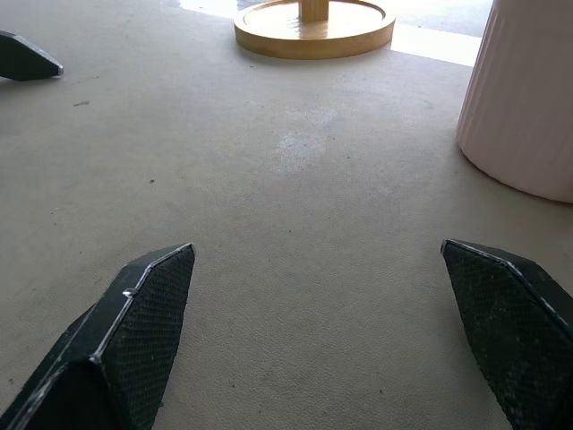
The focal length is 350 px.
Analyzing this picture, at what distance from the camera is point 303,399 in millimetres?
87

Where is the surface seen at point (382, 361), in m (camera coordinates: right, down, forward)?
(0.027, 0.039, 0.093)

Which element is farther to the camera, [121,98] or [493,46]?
[121,98]

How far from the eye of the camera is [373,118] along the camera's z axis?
18.3cm

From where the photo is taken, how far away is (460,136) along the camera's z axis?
15.7 centimetres

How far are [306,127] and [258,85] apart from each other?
59 millimetres

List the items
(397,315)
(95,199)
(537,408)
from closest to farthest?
(537,408) < (397,315) < (95,199)

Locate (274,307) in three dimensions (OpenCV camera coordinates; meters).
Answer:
(-0.002, 0.028, 0.106)

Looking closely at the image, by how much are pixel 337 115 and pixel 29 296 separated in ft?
0.511

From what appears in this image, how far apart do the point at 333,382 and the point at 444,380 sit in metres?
0.028

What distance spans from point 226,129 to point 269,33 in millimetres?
110

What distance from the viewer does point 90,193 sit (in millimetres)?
151

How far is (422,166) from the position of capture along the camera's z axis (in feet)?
0.502

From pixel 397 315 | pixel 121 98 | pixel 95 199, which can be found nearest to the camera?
pixel 397 315

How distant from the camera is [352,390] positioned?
0.289 feet

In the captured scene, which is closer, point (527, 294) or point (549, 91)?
point (527, 294)

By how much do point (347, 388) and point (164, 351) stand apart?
4.6cm

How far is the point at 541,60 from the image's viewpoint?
4.23 inches

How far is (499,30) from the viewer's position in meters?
0.118

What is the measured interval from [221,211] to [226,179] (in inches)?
0.81

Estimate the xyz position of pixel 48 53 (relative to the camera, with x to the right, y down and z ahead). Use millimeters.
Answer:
(-188, -130, 282)

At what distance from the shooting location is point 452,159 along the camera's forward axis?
0.156 metres

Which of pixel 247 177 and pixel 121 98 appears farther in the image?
pixel 121 98
